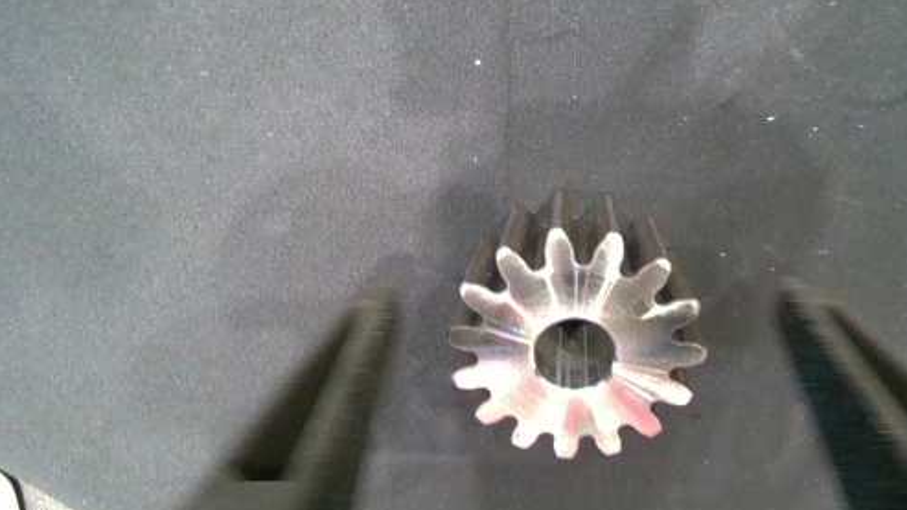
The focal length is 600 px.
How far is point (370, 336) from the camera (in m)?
0.105
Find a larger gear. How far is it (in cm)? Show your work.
Position in the image: (580, 312)
Edges: (507, 226), (625, 423)
Size in the image = sqrt((625 - 507)^2 + (423 - 226)^2) = 230 px
True size ≈ 4.5 cm
Distance from the camera = focal length * true size / size in the image = 600 * 4.5 / 230 = 11.7 cm
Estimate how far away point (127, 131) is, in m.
0.132
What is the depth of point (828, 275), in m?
0.137
